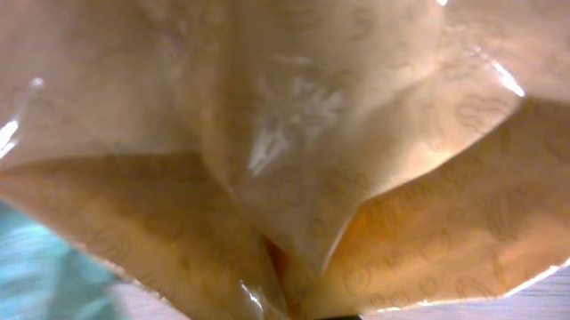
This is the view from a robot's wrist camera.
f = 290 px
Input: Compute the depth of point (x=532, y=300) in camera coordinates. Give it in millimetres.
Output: About 162 mm
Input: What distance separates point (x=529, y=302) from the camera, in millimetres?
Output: About 163 mm
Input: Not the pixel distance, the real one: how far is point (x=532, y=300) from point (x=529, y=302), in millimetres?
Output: About 2 mm
